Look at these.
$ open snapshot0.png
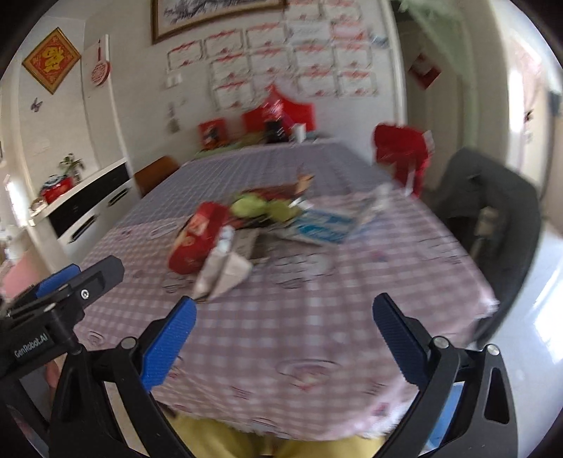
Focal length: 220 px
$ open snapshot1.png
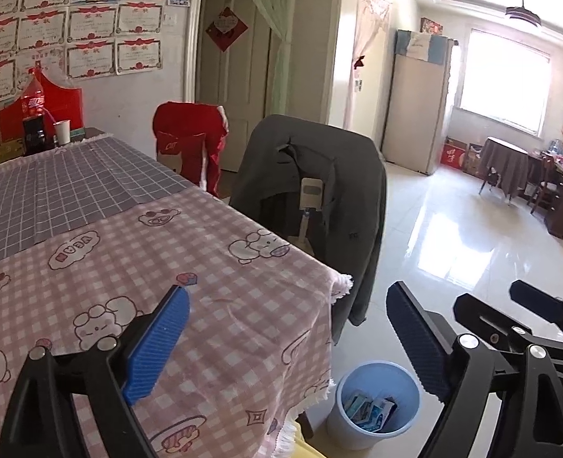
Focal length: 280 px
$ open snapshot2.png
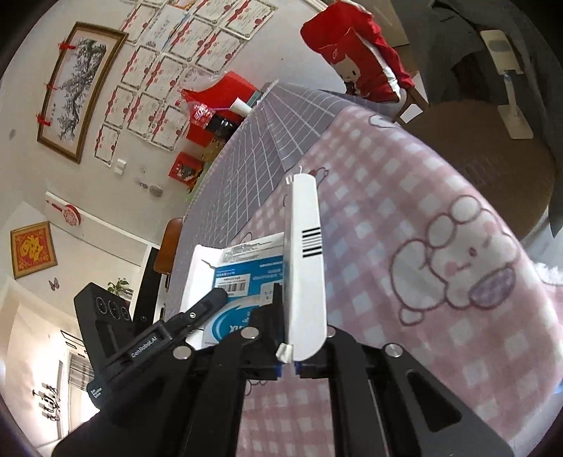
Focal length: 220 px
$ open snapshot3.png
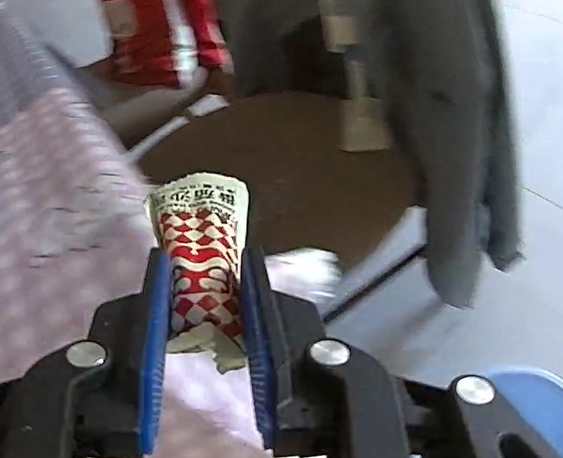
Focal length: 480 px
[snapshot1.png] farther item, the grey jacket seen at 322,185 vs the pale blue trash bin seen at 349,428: The grey jacket.
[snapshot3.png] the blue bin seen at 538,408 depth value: 59 cm.
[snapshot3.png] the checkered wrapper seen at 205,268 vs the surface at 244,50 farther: The surface at 244,50.
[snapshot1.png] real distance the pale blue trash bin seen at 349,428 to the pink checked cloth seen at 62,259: 69 cm.
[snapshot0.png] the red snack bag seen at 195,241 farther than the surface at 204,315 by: 6 cm.
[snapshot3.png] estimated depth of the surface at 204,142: 80 cm.
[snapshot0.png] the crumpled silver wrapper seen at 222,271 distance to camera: 24 cm.
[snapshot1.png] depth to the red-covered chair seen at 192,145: 99 cm.
